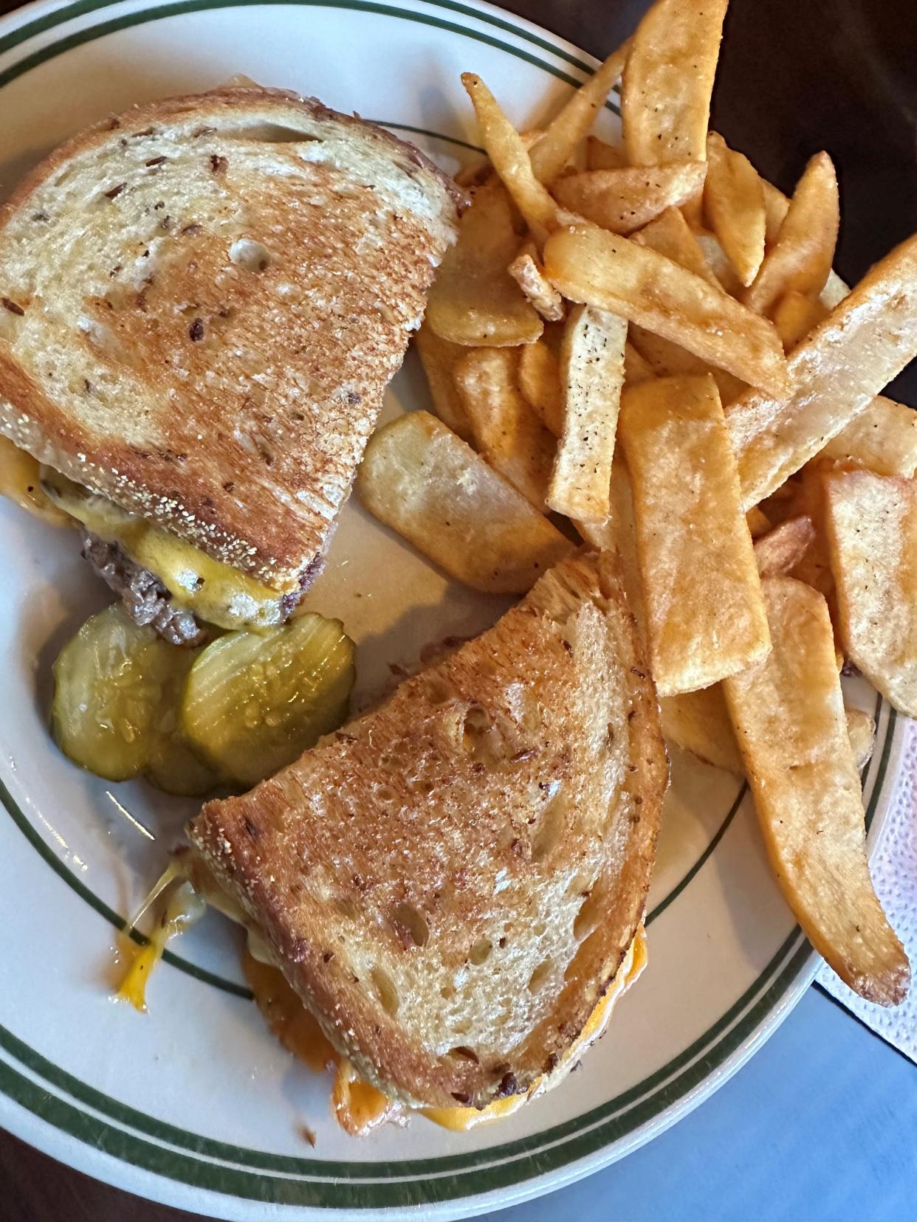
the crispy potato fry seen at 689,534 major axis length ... 6.5 cm
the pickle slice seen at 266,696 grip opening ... 2.8 cm
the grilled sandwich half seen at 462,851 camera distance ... 23.0 cm
